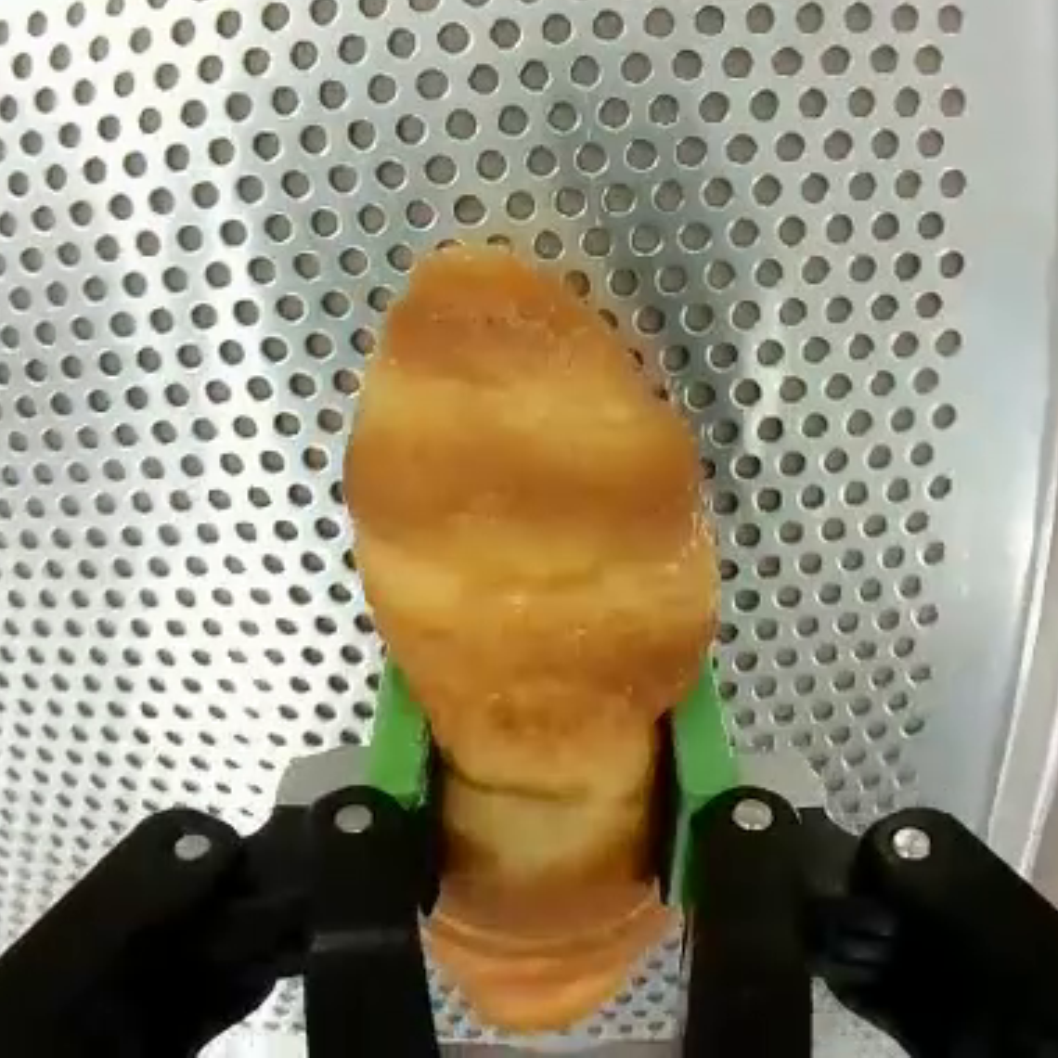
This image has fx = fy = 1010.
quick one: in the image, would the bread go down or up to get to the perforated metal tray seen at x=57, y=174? up
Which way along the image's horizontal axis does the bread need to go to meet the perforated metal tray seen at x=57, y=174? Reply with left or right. left
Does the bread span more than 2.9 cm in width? yes
